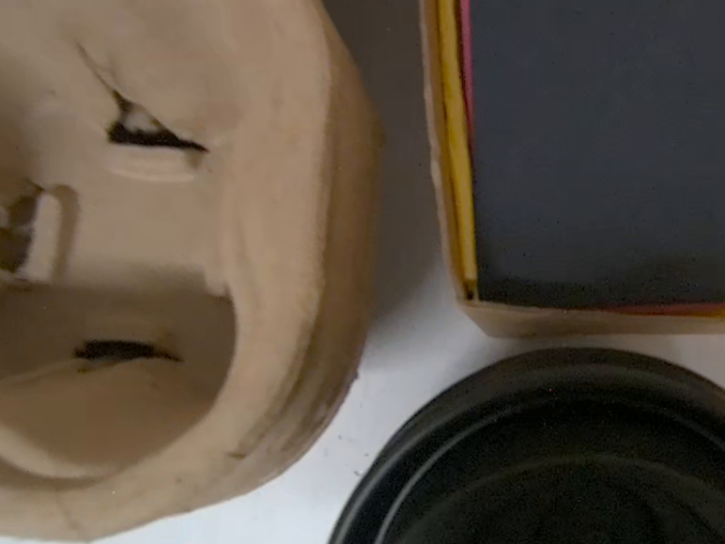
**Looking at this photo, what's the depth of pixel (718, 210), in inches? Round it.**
5 in

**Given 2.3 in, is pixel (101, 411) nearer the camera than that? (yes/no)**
no

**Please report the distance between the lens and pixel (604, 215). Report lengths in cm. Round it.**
12 cm

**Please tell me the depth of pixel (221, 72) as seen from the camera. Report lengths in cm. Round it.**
15 cm

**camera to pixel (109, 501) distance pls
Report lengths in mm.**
110 mm

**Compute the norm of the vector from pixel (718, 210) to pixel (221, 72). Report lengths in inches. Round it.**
4 in

